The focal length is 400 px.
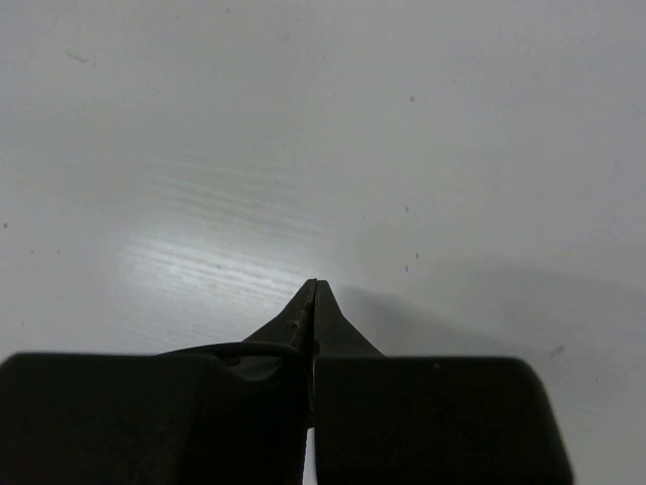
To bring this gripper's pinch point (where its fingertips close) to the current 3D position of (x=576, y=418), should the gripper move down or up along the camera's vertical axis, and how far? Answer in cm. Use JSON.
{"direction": "down", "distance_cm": 6.1}

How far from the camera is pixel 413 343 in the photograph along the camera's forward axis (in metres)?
0.187

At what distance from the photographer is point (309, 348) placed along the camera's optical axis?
9.6 cm

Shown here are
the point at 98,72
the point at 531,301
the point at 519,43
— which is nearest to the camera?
the point at 531,301

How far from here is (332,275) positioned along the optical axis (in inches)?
7.73

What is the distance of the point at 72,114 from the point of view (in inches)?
8.85

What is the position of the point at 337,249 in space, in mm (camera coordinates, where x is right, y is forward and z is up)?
(3, 198, -5)

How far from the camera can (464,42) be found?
210 millimetres

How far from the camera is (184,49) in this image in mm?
225

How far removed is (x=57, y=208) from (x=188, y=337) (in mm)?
105

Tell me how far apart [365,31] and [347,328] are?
181 millimetres

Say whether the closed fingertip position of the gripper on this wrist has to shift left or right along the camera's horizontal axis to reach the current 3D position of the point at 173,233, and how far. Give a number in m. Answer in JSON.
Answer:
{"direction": "left", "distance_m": 0.078}

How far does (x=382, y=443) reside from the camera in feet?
0.098

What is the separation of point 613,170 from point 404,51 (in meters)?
0.121

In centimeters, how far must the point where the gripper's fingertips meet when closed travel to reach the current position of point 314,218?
6.1

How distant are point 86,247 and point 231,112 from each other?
107 millimetres

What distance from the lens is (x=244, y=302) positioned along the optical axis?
0.650 feet

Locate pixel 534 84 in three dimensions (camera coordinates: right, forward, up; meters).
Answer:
(0.104, 0.202, 0.080)

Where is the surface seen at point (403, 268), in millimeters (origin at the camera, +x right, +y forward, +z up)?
(35, 194, -14)

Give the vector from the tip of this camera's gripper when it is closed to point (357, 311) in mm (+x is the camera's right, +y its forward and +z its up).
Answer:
(18, 43, -16)

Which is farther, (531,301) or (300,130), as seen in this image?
(300,130)

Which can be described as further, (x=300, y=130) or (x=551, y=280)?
(x=300, y=130)

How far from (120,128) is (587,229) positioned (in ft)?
0.821

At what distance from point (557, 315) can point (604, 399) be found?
0.133 feet

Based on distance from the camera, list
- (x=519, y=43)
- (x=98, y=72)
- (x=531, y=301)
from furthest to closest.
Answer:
(x=98, y=72) → (x=519, y=43) → (x=531, y=301)

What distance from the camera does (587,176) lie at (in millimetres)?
192

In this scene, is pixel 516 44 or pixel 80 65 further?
pixel 80 65
